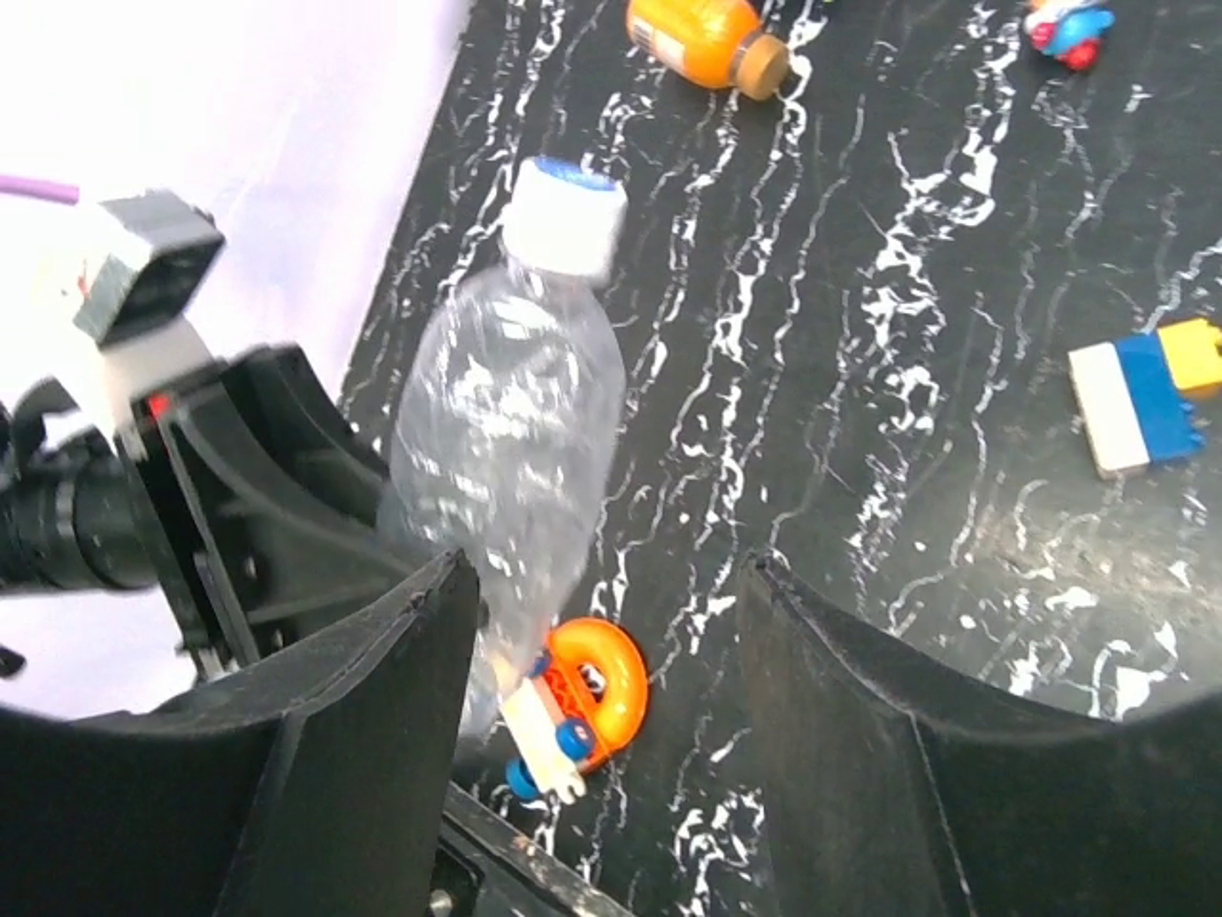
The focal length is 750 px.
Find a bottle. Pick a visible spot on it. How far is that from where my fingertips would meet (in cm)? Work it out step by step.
Where the fingertips would meet: at (604, 565), depth: about 14.9 cm
Bottle: at (506, 425), depth: about 22.6 cm
Ahead = object depth - fingertip depth = 22.6 - 14.9 = 7.7 cm
Right of the fingertips: about -3.0 cm
Down from the fingertips: about -3.2 cm
Total distance = sqrt(ahead^2 + right^2 + down^2) = sqrt(7.7^2 + (-3.0)^2 + (-3.2)^2) = 8.9 cm
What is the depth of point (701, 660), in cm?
49.6
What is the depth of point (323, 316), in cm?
77.3
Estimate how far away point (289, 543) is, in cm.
24.8
